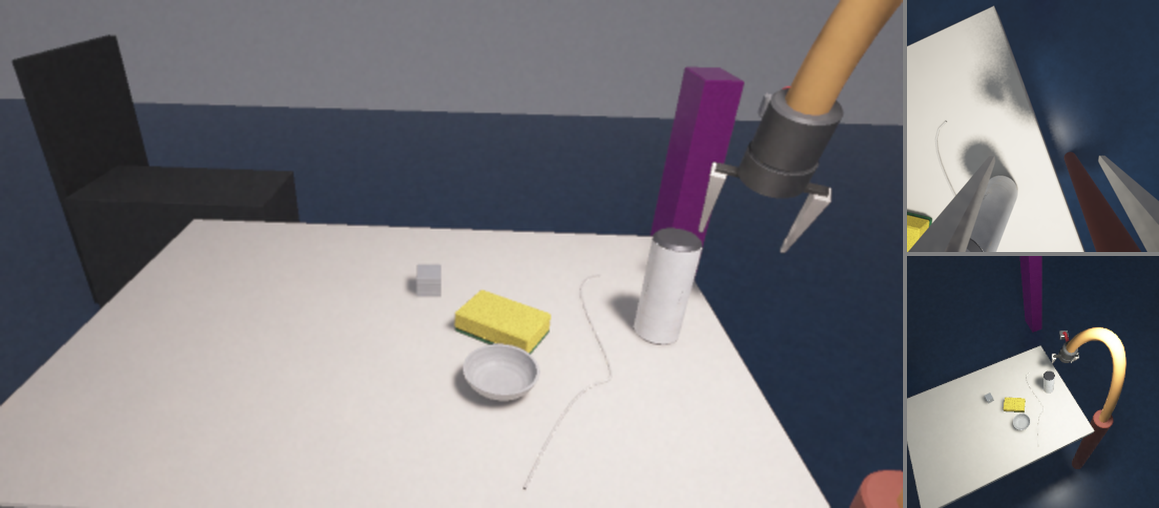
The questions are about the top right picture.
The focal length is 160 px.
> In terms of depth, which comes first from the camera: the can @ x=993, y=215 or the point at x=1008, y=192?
The can @ x=993, y=215.
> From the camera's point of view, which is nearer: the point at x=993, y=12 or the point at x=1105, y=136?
The point at x=993, y=12.
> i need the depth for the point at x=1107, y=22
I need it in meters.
1.100 m.
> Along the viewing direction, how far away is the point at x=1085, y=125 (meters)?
1.158 m.
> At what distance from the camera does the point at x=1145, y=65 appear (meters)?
1.094 m.
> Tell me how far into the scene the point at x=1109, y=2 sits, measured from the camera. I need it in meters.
1.091 m.
